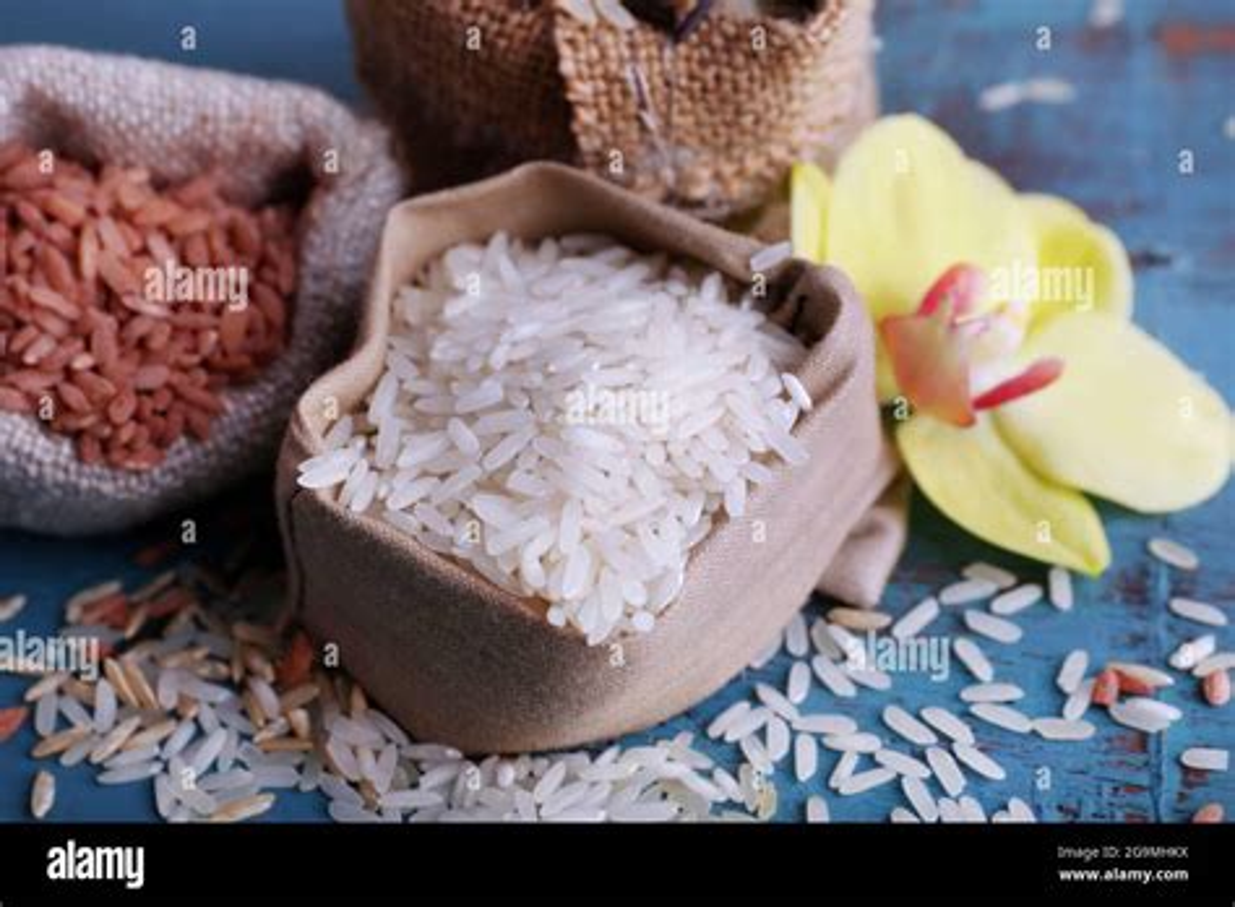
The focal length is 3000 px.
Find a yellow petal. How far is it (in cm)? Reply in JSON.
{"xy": [1001, 493], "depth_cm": 41.8}
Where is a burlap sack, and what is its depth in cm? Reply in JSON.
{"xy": [501, 634], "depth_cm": 37.5}
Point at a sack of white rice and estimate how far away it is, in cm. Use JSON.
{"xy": [579, 462], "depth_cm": 37.8}
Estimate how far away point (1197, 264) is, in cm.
46.1
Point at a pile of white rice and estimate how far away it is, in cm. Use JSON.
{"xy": [571, 423], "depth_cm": 38.1}
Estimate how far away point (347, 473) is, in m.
0.385
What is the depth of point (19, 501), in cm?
40.9
